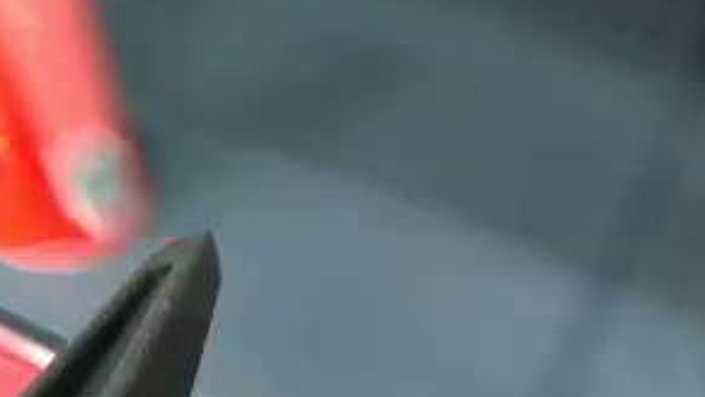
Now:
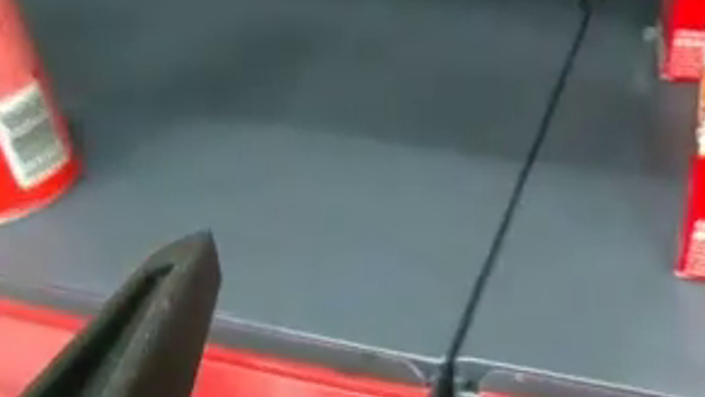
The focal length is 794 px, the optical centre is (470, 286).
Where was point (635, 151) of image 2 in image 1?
out of view
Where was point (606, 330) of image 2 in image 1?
out of view
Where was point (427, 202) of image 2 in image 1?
[497, 320]
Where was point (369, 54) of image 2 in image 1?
[459, 103]
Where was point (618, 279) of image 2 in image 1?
out of view
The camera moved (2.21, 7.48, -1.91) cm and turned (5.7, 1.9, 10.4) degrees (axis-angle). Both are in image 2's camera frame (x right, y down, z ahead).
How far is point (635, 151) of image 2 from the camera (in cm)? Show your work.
Same point in image 1: out of view, so can't triangulate
Depth ≈ 34.0 cm
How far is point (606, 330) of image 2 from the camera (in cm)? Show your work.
Same point in image 1: out of view, so can't triangulate
Depth ≈ 25.6 cm
